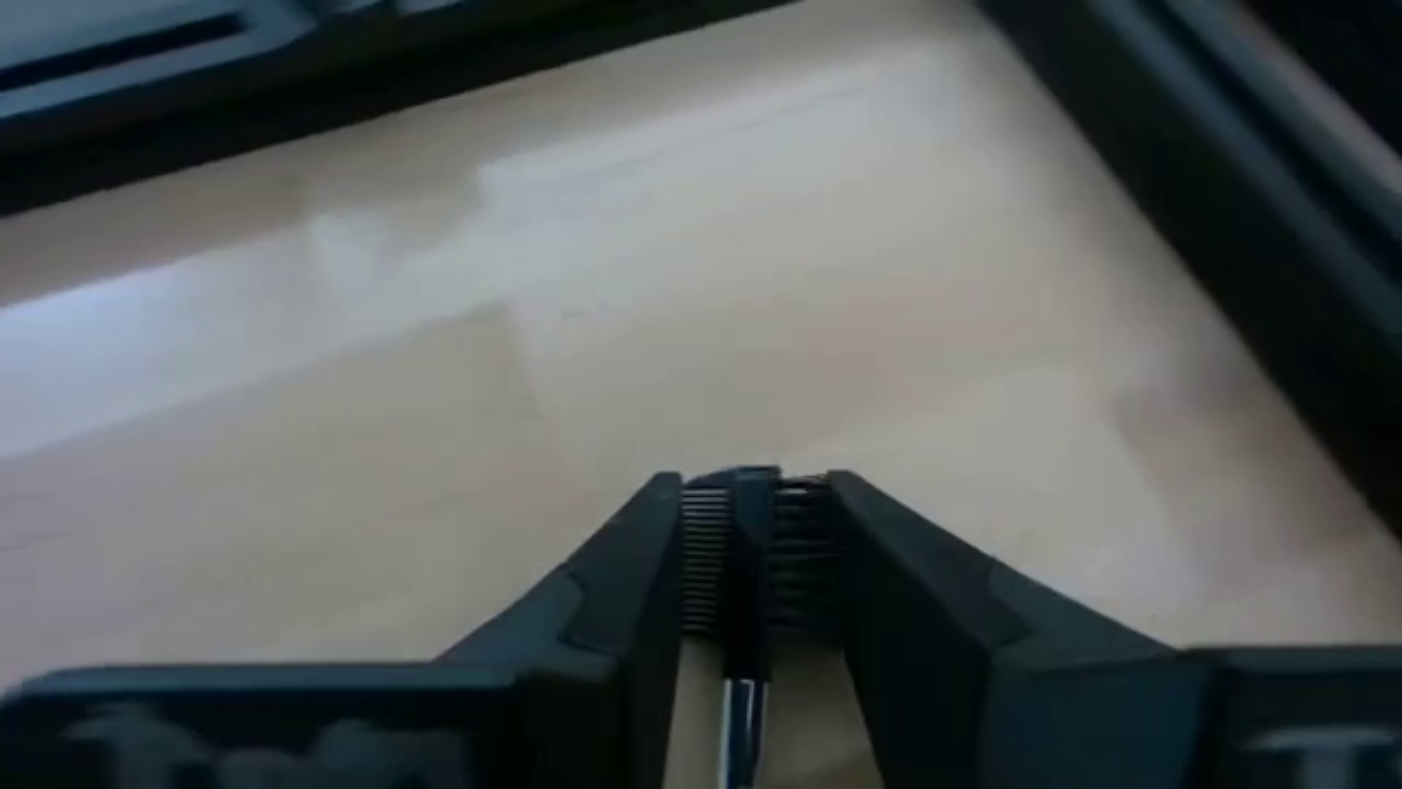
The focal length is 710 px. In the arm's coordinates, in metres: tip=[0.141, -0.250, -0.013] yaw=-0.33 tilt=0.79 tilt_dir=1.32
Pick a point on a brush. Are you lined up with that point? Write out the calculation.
Brush: at (737, 656)
Where the gripper would land if it went straight down: (766, 508)
Offset right in the picture ≈ -0.005 m
Offset up in the picture ≈ -0.022 m
Picture right, in the arm's axes = (cos(yaw), sin(yaw)) = (cos(-0.33), sin(-0.33)) = (0.946, -0.324)
Picture up, in the arm's axes = (-sin(yaw), cos(yaw)) = (0.324, 0.946)
Move = offset right * picture right + offset up * picture up = -0.005 * (0.946, -0.324) + (-0.022) * (0.324, 0.946) = (-0.012, -0.019) m
Target = tip + move = (0.141, -0.250) + (-0.012, -0.019) = (0.129, -0.269) m
Distance to move = sqrt((-0.012)^2 + (-0.019)^2) = 0.022 m
Lined up (within 0.02 m)? 0.022 >= 0.02, so no
